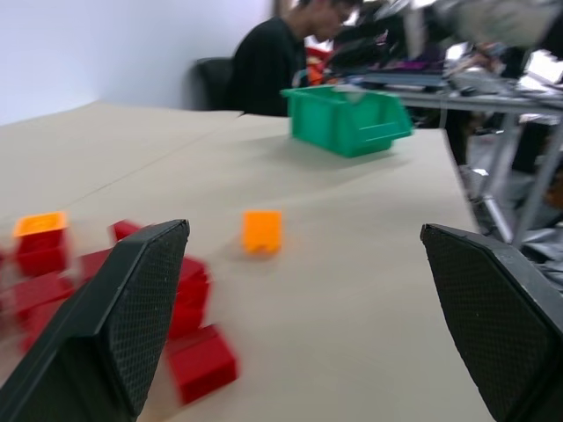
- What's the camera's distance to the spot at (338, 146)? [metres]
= 0.536
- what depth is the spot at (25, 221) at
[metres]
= 0.286
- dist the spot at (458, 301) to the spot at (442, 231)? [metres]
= 0.019
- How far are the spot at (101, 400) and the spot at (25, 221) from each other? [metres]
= 0.292
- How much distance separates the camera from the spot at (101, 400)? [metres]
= 0.060
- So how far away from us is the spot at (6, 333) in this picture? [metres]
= 0.215
